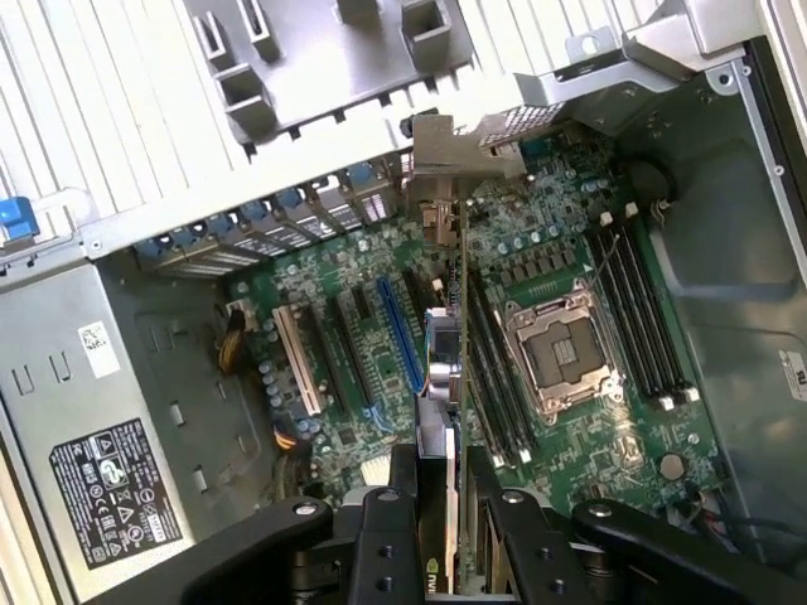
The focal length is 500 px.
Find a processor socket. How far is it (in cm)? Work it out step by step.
Pixel: (559, 339)
Opposite edges: (547, 304), (579, 401)
Span in pixels = √((579 - 547)² + (401 - 304)²) = 102 px
Real span ≈ 7.9 cm
Depth = focal length · real span / span in pixels = 500 · 7.9 / 102 = 38.7 cm
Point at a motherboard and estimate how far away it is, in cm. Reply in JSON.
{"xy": [568, 308], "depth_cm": 38.2}
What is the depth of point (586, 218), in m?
0.38
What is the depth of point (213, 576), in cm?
8.4
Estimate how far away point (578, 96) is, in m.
0.25
